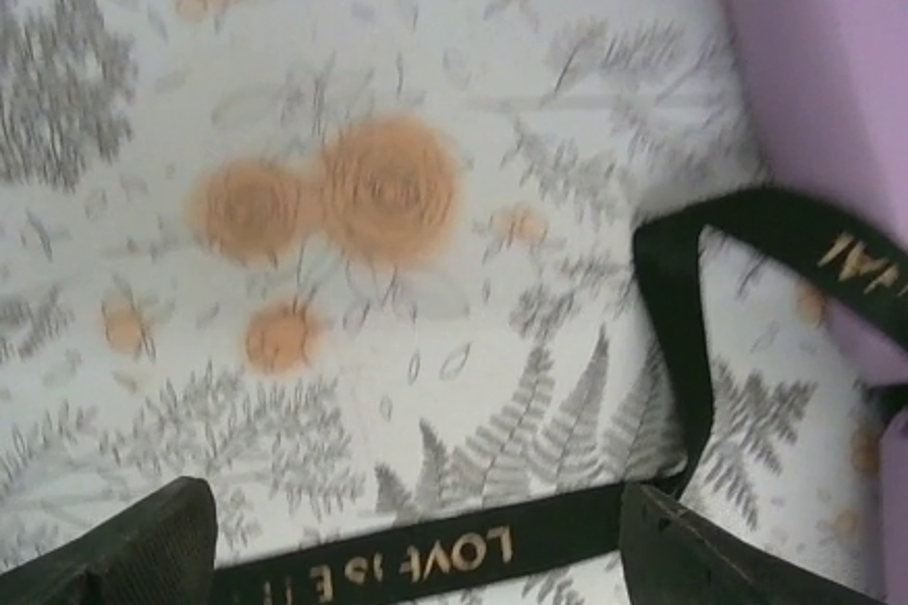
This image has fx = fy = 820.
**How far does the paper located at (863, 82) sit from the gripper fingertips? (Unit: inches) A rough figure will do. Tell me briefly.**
About 7 inches.

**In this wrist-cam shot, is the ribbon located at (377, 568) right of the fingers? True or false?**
False

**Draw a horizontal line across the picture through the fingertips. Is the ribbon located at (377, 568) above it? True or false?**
False.

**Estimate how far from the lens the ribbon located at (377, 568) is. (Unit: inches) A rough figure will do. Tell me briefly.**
Somewhere near 10 inches.

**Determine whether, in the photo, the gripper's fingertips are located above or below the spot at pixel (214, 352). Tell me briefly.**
In the photo, the gripper's fingertips are below the spot at pixel (214, 352).

